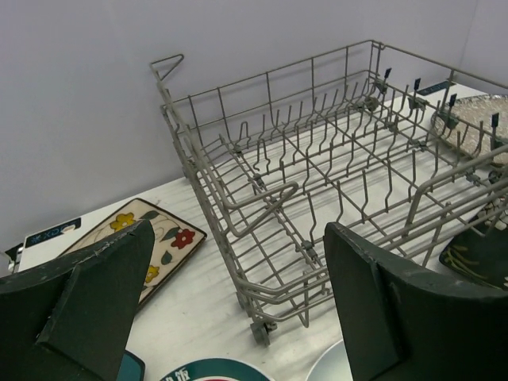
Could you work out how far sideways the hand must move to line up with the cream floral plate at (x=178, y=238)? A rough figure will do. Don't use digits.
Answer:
left twelve centimetres
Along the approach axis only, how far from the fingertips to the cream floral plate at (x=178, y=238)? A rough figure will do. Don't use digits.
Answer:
twenty centimetres
